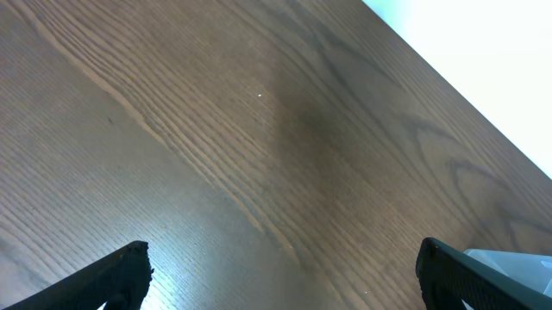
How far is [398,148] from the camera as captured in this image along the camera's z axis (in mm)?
397

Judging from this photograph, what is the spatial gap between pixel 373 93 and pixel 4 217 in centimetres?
47.3

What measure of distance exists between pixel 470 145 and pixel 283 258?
32.6 cm

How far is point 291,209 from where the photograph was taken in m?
0.359

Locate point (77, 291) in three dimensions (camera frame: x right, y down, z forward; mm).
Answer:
(-46, 31, 64)

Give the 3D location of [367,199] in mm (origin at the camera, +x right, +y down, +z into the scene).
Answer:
(122, 59, 379)

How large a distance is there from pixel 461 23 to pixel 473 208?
10.08 inches

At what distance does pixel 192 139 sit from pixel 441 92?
1.214ft

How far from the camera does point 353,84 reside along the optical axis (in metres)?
0.399

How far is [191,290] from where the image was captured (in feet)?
1.065

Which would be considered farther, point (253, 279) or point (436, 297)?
point (253, 279)

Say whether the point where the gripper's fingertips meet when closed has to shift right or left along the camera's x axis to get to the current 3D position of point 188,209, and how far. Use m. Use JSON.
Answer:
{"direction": "left", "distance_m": 0.106}

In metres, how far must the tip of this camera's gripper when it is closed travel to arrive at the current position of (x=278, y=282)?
0.276

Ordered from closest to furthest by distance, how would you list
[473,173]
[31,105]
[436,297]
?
[436,297], [31,105], [473,173]

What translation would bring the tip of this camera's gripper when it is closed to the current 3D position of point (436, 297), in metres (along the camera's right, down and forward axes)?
(0.050, 0.010, -0.010)

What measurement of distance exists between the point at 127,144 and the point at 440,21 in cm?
42.5

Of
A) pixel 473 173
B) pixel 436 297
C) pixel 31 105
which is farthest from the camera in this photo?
pixel 473 173

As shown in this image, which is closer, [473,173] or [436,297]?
[436,297]

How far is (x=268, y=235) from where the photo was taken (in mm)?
349

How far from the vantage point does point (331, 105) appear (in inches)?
15.31

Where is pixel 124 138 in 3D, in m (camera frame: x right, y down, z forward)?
(-0.184, -0.021, 0.336)

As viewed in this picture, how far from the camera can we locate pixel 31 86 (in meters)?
0.326

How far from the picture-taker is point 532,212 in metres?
0.421

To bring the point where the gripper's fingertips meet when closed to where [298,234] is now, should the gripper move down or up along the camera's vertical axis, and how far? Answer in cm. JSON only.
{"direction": "down", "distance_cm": 6.7}

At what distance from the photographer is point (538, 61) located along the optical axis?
0.317 m

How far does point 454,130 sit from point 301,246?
28.8 cm
